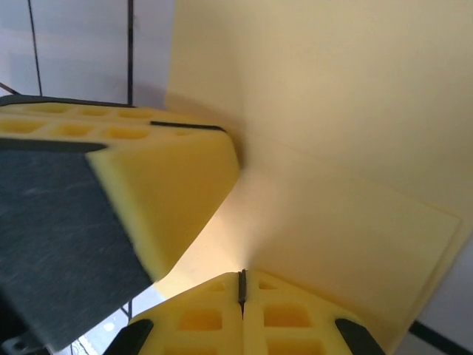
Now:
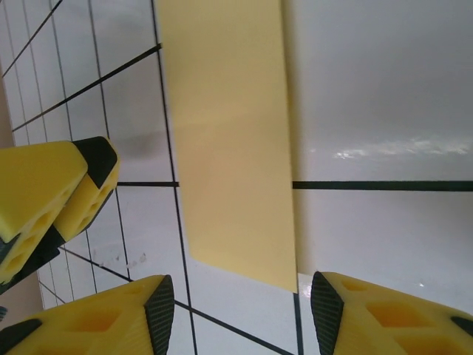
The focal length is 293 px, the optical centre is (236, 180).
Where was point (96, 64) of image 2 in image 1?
out of view
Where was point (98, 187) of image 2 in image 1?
moved
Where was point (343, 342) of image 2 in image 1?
on the gripper
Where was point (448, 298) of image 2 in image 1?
out of view
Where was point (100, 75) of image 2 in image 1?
out of view
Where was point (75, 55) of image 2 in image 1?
out of view
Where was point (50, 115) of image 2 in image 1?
out of view
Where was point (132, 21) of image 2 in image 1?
out of view
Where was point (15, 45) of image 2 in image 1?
out of view
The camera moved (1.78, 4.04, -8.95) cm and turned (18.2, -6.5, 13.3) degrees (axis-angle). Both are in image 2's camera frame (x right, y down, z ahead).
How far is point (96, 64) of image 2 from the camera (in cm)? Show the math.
In image 1: out of view, so can't triangulate
Estimated depth: about 28.0 cm
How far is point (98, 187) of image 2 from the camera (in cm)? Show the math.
In image 1: it moved, so can't triangulate
Estimated depth: about 15.5 cm
